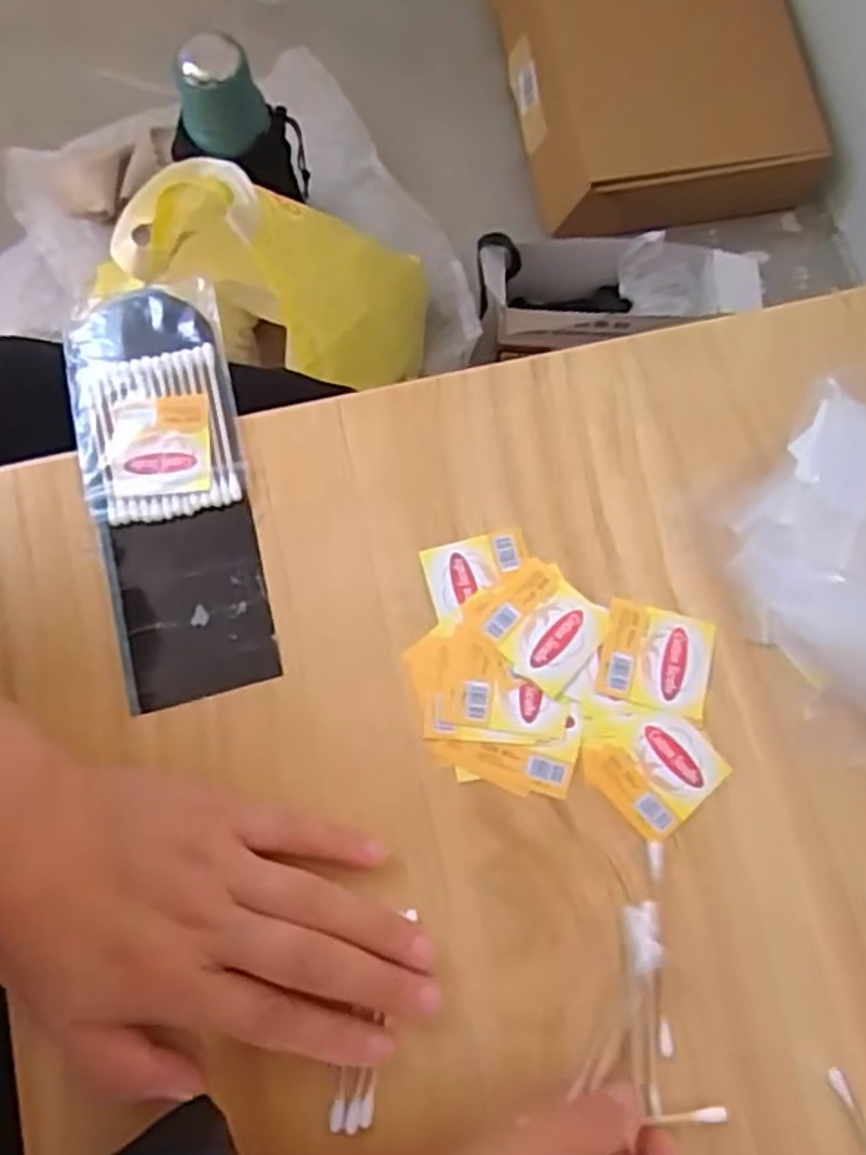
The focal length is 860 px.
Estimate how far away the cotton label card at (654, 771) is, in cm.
32.7
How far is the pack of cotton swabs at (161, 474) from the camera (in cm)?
35.7
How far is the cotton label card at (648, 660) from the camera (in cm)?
33.7
